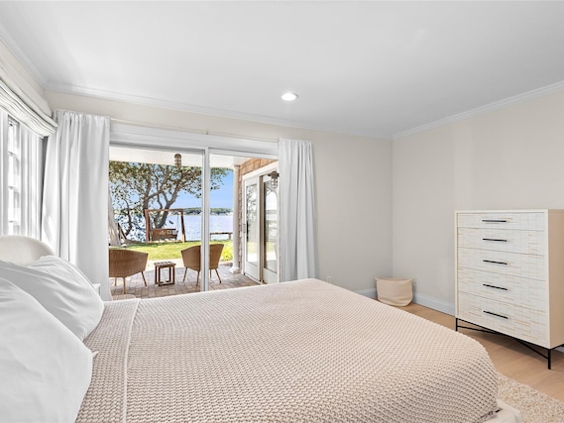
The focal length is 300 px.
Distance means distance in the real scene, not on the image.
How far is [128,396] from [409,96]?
11.2ft

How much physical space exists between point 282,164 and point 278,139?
35cm

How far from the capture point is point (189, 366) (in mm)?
1140

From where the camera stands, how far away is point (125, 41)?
2178 mm

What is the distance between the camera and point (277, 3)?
5.93ft

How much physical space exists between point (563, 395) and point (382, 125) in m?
3.30

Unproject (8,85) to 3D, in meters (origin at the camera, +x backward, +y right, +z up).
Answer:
(-1.81, -1.67, 0.77)

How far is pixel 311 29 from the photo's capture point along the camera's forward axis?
205cm

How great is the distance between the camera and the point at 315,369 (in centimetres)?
113

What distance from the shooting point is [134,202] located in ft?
11.0

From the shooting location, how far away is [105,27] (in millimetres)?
2023

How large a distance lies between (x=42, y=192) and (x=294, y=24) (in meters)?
2.71

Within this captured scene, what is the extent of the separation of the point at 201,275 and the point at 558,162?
389 centimetres

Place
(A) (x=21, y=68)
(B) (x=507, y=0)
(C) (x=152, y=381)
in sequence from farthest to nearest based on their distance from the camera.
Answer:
(A) (x=21, y=68), (B) (x=507, y=0), (C) (x=152, y=381)

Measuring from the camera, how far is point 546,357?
274 cm

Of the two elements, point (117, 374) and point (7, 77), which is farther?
point (7, 77)

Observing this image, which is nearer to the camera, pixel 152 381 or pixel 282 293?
pixel 152 381

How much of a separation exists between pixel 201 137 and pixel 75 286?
2.39m

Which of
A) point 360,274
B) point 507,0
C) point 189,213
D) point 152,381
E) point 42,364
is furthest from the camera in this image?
point 360,274

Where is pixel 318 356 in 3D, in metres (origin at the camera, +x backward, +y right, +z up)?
(-1.24, 0.15, -0.60)

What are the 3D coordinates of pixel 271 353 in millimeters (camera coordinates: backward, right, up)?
(-1262, -47, -596)

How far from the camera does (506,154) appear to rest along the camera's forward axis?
3300 mm

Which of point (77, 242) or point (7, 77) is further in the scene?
point (77, 242)
